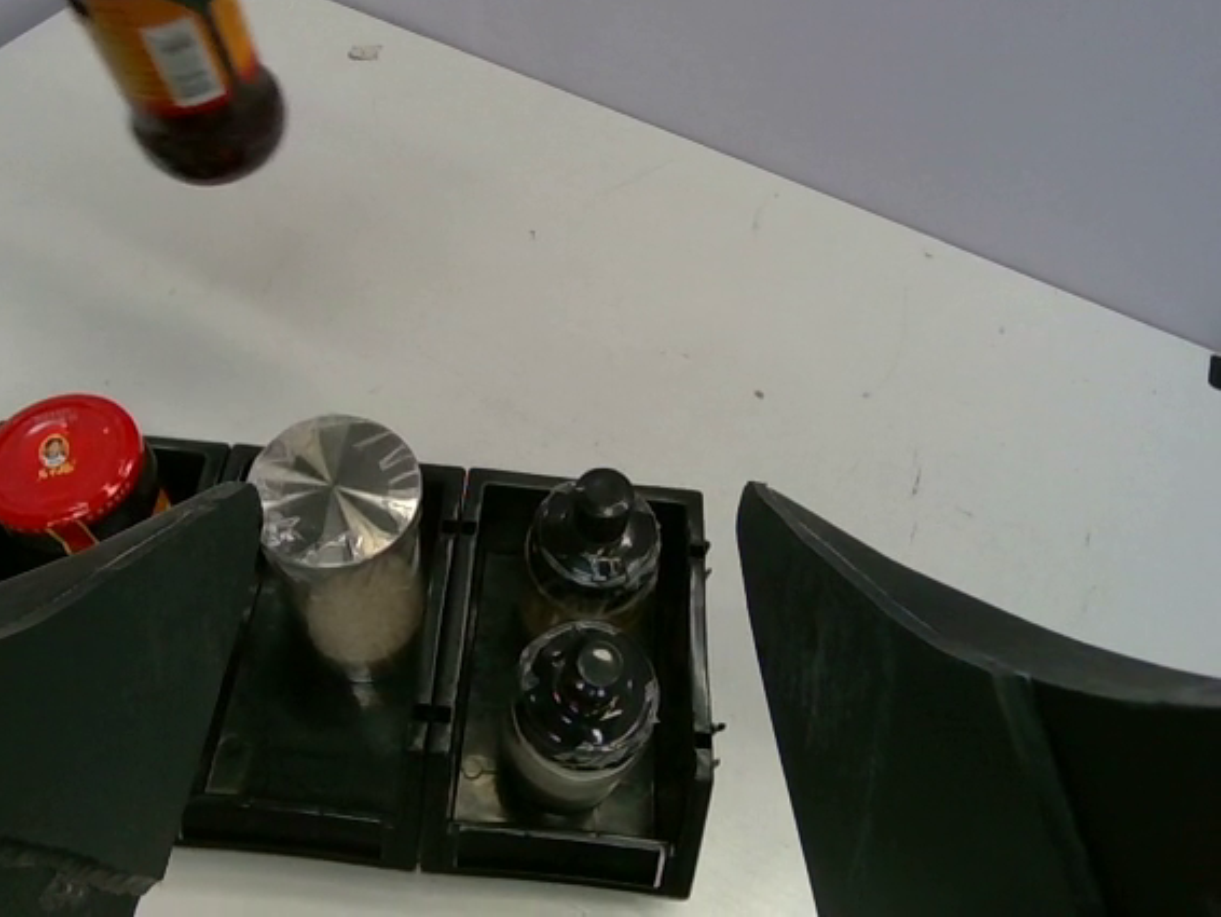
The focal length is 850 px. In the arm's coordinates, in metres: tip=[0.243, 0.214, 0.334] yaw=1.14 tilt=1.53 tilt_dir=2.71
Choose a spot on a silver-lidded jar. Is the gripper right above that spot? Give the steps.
Silver-lidded jar: pixel (337, 480)
Where the gripper would land: (492, 822)
Error right in the image ≈ -0.064 m
Error up in the image ≈ 0.101 m
Image right, in the arm's axes = (cos(yaw), sin(yaw)) = (cos(1.14), sin(1.14)) = (0.418, 0.909)
Image up, in the arm's axes = (-sin(yaw), cos(yaw)) = (-0.909, 0.418)
Move = error right × image right + error up × image up = -0.064 × (0.418, 0.909) + 0.101 × (-0.909, 0.418) = (-0.119, -0.016) m
Target = tip + move = (0.243, 0.214) + (-0.119, -0.016) = (0.124, 0.198) m
Length of the move = √((-0.119)² + (-0.016)²) = 0.120 m
Lined up (within 0.02 m)? 0.120 ≥ 0.02, so no
